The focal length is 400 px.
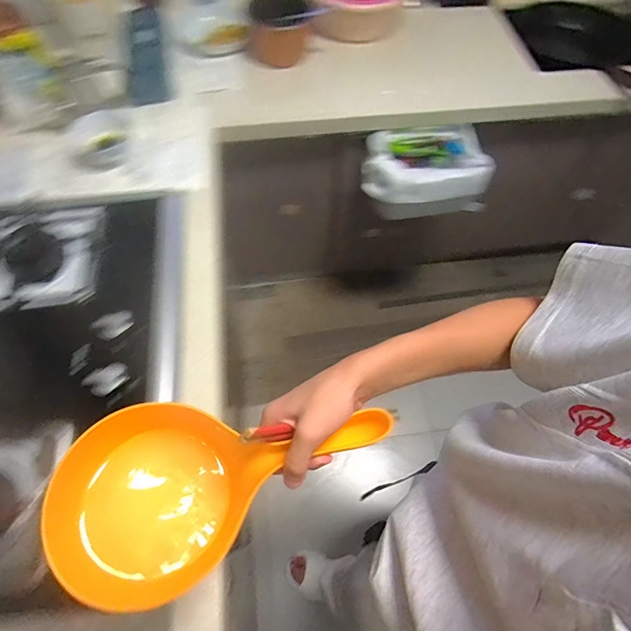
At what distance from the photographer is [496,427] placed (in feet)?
1.28

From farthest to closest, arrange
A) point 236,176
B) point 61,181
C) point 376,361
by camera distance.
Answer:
point 236,176
point 61,181
point 376,361

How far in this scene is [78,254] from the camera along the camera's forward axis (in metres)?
0.74

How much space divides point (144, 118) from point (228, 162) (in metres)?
0.62

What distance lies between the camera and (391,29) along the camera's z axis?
114.6 centimetres

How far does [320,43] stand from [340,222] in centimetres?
61.0

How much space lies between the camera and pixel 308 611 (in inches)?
45.02

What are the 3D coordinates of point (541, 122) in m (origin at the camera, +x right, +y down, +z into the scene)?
(0.657, -0.561, 1.148)

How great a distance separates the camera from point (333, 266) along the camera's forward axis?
5.828 feet

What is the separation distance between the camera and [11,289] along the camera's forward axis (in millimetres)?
710

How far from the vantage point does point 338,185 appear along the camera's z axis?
135.0 centimetres

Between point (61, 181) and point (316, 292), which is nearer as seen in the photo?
point (61, 181)

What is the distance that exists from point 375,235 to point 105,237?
3.294 feet

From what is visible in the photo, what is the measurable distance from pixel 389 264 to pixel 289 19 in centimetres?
96.3

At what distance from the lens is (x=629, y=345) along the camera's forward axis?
262 mm

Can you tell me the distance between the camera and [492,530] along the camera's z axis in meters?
0.31

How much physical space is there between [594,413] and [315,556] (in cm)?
117.4

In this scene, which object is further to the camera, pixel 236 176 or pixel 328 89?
pixel 236 176

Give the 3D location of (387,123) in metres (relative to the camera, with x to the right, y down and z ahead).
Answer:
(0.193, -0.519, 1.068)

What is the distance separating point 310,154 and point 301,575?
131.2cm

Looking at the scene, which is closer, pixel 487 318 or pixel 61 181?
pixel 487 318

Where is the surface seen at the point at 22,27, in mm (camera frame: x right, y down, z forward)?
(-653, -642, 882)

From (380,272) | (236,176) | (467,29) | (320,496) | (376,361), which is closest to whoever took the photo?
(376,361)
